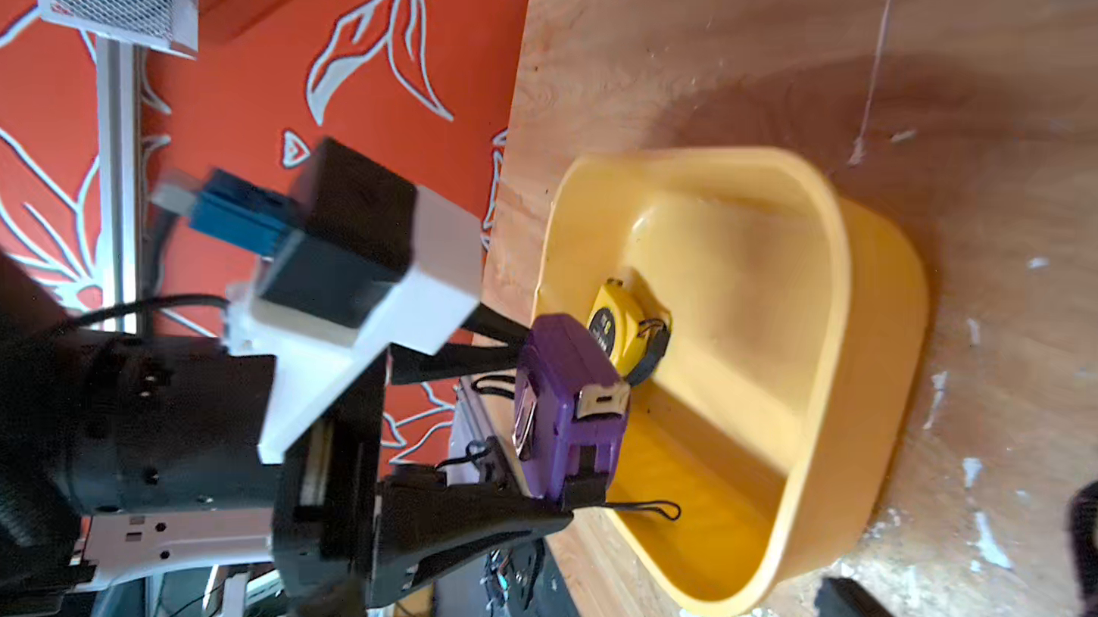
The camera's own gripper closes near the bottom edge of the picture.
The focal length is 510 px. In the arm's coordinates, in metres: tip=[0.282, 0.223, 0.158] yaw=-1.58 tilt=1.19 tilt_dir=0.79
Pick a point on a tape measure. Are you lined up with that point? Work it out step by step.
Tape measure: at (631, 332)
Spot straight below the gripper: (999, 548)
Error right in the image ≈ -0.178 m
Error up in the image ≈ 0.097 m
Image right, in the arm's axes = (cos(yaw), sin(yaw)) = (cos(-1.58), sin(-1.58)) = (-0.009, -1.000)
Image up, in the arm's axes = (-sin(yaw), cos(yaw)) = (1.000, -0.009)
Move = error right * image right + error up * image up = -0.178 * (-0.009, -1.000) + 0.097 * (1.000, -0.009) = (0.099, 0.177) m
Target = tip + move = (0.282, 0.223) + (0.099, 0.177) = (0.381, 0.400) m
Distance to move = sqrt(0.099^2 + 0.177^2) = 0.203 m
Lined up (within 0.02 m)? 0.203 >= 0.02, so no
